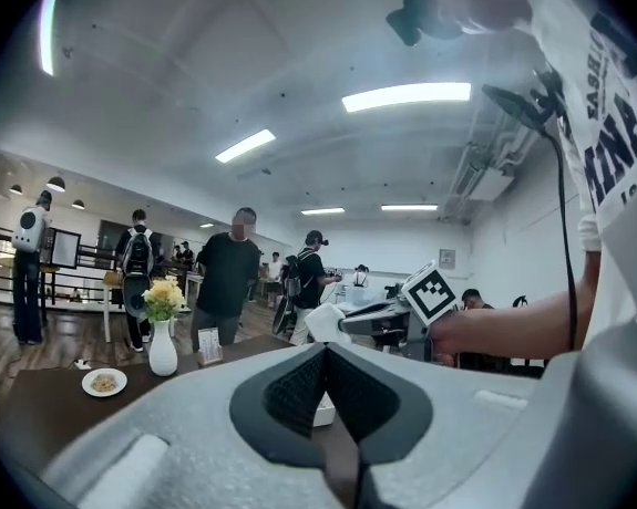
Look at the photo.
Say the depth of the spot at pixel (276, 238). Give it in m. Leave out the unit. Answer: 5.34
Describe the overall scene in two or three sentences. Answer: A wide-angle camera looks past dark gripper jaws into a large white room with several people standing about, some wearing packs on their backs. On a dark table at the left are a white vase of pale yellow flowers, a plate of food and a small card. At the right, a person's arm reaches toward a device bearing a black-and-white square marker.
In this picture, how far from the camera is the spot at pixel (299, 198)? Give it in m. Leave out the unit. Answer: 4.79
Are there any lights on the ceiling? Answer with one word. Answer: Yes
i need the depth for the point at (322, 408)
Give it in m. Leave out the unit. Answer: 0.35
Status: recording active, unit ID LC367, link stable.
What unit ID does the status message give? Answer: The unit ID is LC367.
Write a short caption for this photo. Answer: A gripper's-eye view of a busy indoor room with people working around tables and equipment.
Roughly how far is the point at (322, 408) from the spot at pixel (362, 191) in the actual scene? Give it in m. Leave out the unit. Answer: 4.27
